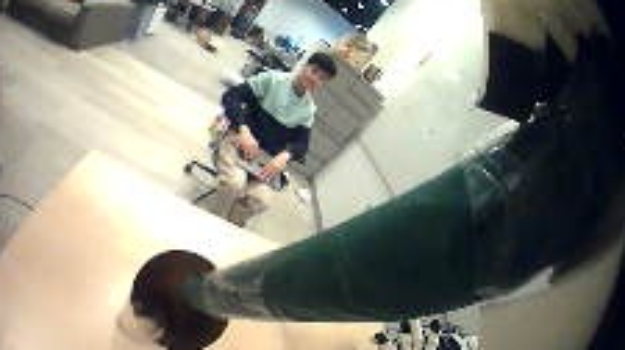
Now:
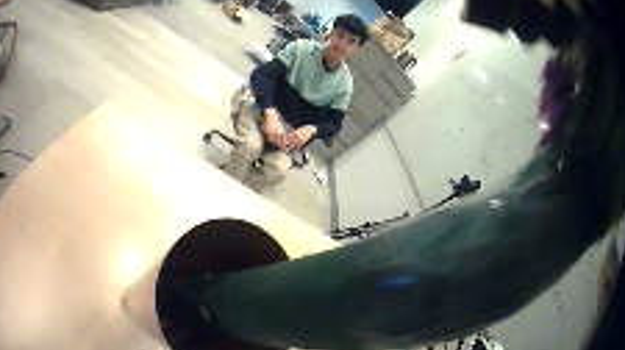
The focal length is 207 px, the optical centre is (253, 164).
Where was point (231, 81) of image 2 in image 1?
[208, 112]
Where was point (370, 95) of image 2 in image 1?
[342, 111]
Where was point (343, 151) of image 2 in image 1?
[320, 167]
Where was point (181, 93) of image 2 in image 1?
[161, 127]
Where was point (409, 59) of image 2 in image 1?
[375, 71]
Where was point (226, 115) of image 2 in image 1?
[204, 145]
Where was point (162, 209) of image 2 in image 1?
[147, 243]
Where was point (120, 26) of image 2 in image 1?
[98, 65]
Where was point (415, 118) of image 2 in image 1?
[386, 125]
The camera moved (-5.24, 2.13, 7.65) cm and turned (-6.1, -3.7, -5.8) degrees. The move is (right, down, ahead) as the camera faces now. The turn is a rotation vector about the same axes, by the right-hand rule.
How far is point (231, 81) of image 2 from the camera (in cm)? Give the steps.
Match in image 1: (208, 112)
Lens distortion: small
Corrected for the turn = (208, 112) rotated by (6.1, 3.7, 5.8) degrees = (227, 85)
Disparity in x = 227 - 231 = -4 px, too small to triangulate
Estimated depth ≈ 234.1 cm
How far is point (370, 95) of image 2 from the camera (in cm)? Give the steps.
Match in image 1: (342, 111)
Lens distortion: too large to triangulate
Estimated depth ≈ 189.8 cm
